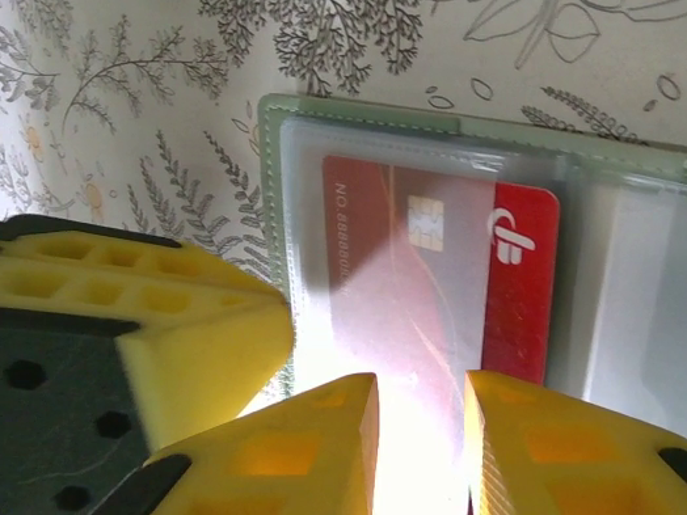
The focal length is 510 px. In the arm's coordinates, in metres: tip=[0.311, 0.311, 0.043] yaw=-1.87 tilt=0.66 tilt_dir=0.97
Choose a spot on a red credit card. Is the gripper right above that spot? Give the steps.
Red credit card: pixel (523, 282)
Spot straight below the gripper: (470, 354)
Gap right in the picture ≈ 0.011 m
Gap up in the picture ≈ 0.019 m
Picture right, in the arm's axes = (cos(yaw), sin(yaw)) = (cos(-1.87), sin(-1.87)) = (-0.295, -0.956)
Picture up, in the arm's axes = (-sin(yaw), cos(yaw)) = (0.956, -0.295)
Move = gap right × picture right + gap up × picture up = 0.011 × (-0.295, -0.956) + 0.019 × (0.956, -0.295) = (0.015, -0.016) m
Goal = tip + move = (0.311, 0.311) + (0.015, -0.016) = (0.326, 0.295) m
Distance to move = √(0.015² + (-0.016)²) = 0.022 m
Lined up (within 0.02 m)? 0.022 ≥ 0.02, so no
